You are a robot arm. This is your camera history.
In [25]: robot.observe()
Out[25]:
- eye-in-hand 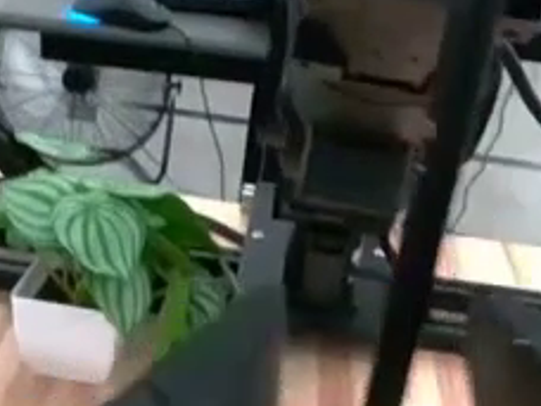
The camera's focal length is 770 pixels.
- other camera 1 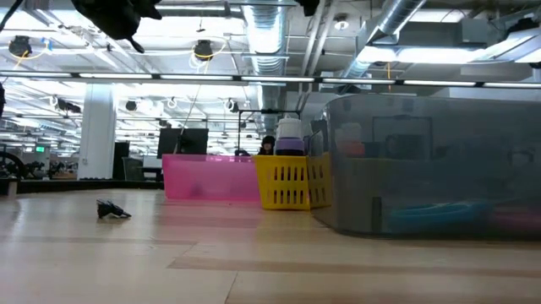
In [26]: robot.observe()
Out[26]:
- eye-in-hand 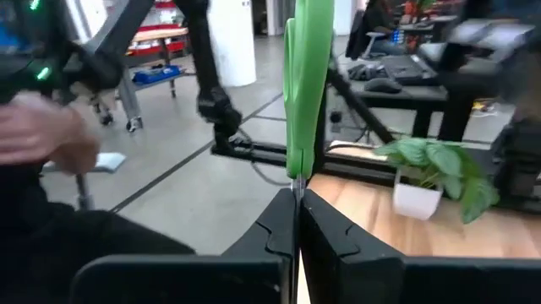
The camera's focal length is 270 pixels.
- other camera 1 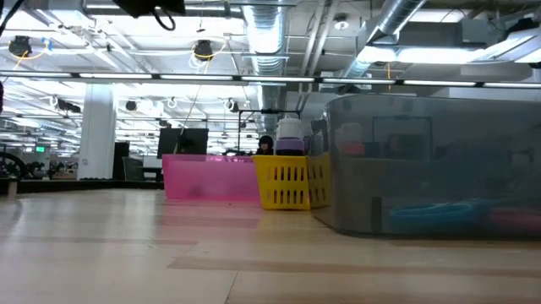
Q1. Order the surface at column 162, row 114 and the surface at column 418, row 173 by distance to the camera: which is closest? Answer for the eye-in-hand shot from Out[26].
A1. the surface at column 418, row 173

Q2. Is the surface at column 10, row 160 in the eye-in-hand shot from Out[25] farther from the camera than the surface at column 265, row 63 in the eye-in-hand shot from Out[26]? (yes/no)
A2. no

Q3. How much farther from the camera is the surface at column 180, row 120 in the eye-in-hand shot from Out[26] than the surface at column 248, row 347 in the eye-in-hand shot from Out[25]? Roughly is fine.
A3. 142 inches

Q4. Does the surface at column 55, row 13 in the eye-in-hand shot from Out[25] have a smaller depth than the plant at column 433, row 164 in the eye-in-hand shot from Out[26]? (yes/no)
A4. no

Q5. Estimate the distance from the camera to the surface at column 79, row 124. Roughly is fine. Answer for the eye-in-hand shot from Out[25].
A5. 95 inches

